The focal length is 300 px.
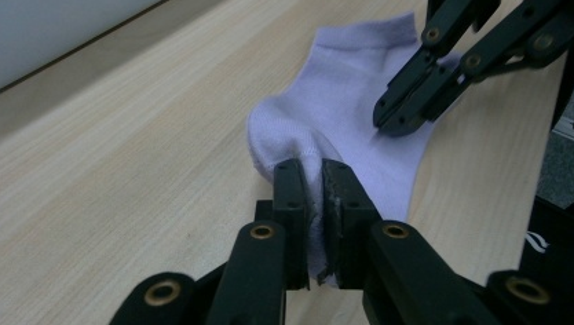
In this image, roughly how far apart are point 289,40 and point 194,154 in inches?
4.33

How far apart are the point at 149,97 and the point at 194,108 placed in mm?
27

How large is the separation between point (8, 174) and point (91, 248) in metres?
0.059

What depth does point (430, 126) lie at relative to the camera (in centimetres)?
17.6

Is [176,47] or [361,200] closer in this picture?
[361,200]

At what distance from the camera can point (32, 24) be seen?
15.3cm

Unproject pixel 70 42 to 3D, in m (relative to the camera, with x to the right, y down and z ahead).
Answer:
(-0.127, -0.071, 0.175)

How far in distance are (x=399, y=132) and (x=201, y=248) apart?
0.107 m

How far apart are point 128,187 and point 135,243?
0.092 feet

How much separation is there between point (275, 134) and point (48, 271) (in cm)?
10.7

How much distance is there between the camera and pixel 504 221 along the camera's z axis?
149 mm

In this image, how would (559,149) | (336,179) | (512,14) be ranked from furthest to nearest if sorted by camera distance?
(559,149) > (512,14) > (336,179)

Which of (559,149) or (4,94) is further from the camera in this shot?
(559,149)

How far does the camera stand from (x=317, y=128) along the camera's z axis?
16.8cm

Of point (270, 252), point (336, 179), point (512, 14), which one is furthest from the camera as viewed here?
point (512, 14)

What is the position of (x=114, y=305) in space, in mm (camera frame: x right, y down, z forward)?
(-67, 56, 116)

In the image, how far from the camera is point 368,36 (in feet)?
0.662

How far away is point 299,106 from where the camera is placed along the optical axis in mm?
175

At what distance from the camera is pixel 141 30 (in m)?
0.200

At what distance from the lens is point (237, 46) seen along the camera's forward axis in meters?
0.201

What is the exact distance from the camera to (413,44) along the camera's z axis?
0.669 feet

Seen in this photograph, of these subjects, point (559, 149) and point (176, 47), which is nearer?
point (176, 47)

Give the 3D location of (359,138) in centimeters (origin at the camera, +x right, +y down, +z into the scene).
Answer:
(4.1, -1.3, 16.7)
